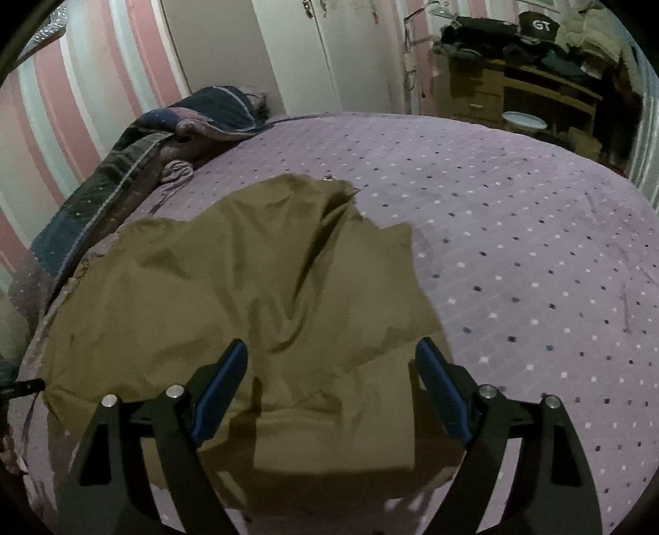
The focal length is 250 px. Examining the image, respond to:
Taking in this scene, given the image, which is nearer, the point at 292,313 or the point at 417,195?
the point at 292,313

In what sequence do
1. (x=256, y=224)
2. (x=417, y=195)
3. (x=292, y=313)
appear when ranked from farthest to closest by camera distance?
1. (x=417, y=195)
2. (x=256, y=224)
3. (x=292, y=313)

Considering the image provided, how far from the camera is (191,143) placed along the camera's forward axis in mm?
657

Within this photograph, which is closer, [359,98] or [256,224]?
[256,224]

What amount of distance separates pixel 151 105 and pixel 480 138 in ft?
4.428

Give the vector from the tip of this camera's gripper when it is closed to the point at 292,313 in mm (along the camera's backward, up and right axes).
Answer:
(-32, 9, -25)

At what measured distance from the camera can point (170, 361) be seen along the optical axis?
0.132 metres

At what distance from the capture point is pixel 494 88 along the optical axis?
106.7 centimetres

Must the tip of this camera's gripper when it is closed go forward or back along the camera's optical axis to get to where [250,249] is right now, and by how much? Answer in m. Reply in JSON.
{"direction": "forward", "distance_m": 0.052}

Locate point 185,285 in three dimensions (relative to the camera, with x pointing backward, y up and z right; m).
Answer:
(-0.161, -0.010, -0.103)

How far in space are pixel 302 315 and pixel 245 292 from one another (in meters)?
0.042

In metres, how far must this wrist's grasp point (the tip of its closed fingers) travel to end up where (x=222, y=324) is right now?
0.073

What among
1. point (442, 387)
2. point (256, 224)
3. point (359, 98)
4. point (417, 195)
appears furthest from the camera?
point (359, 98)

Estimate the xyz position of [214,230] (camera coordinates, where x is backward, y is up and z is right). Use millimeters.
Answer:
(-180, 31, -89)

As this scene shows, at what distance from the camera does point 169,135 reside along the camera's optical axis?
0.584 m

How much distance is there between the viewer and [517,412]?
2.29 inches

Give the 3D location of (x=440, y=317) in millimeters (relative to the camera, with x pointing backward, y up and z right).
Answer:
(-234, -46, 111)

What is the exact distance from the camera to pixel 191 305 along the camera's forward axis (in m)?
0.154

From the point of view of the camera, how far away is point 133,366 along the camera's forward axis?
4.94 inches

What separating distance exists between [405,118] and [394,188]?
1.416 ft

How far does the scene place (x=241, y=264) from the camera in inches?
6.86

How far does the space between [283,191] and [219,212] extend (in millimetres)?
57

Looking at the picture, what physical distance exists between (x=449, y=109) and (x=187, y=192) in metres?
1.759

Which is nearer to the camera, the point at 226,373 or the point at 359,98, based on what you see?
the point at 226,373

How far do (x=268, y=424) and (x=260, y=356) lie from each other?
0.138ft

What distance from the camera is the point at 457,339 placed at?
0.215 metres

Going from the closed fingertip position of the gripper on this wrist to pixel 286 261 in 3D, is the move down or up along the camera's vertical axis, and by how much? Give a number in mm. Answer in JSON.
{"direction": "up", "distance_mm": 43}
